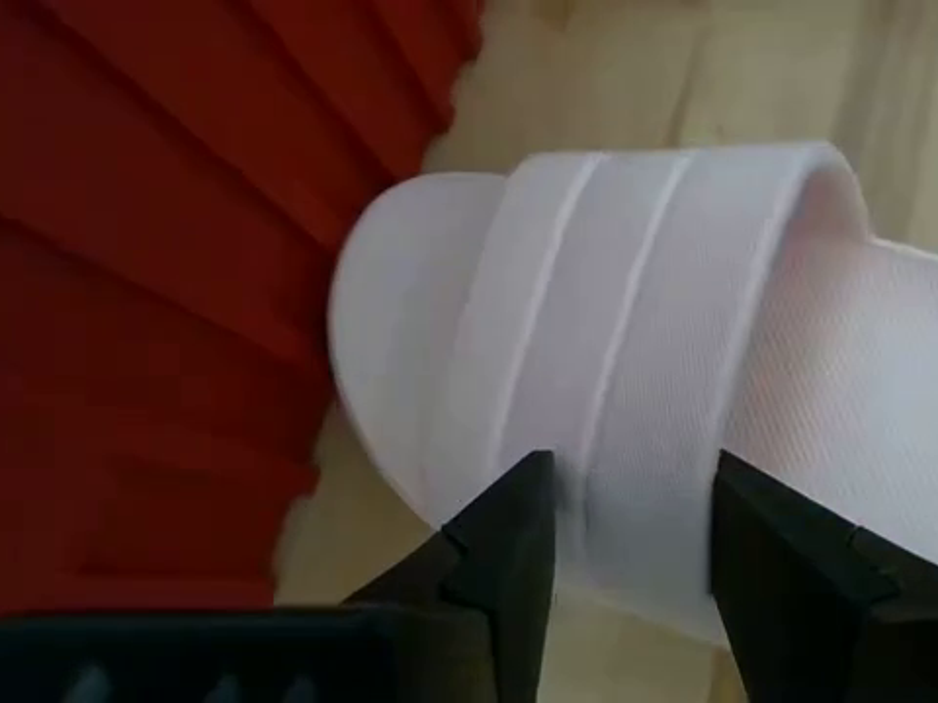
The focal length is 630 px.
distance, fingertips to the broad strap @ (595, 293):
1.2 in.
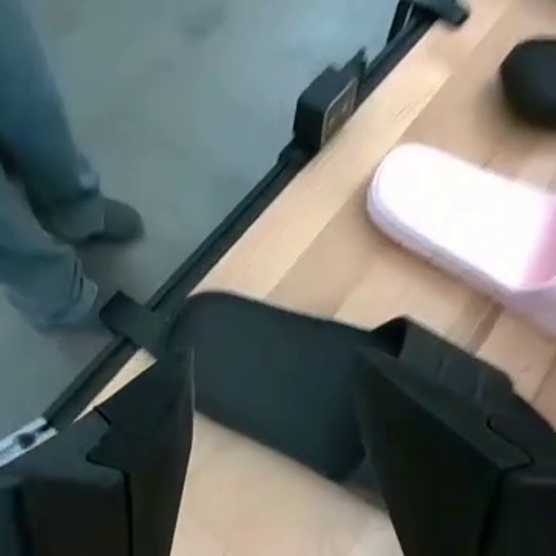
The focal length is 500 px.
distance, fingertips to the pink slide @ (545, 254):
12.0 in.
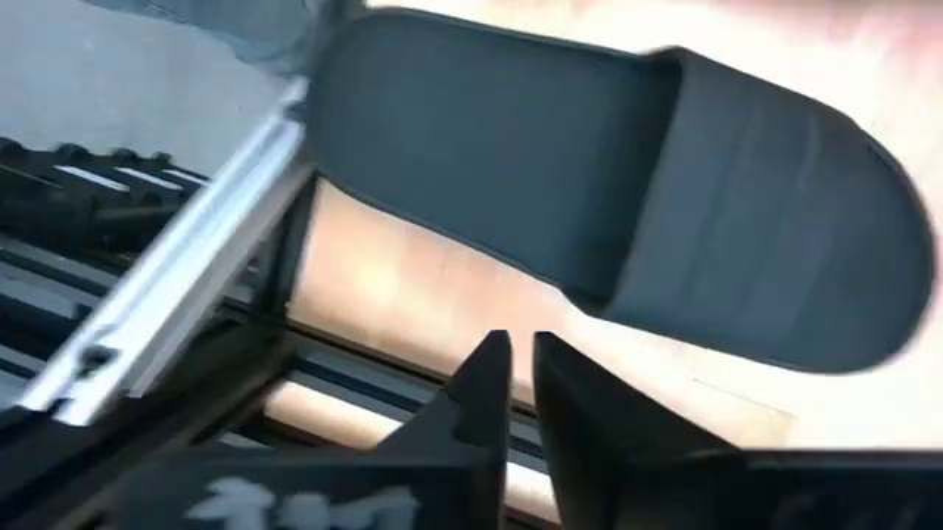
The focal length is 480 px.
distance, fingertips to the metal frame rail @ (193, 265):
4.7 in.
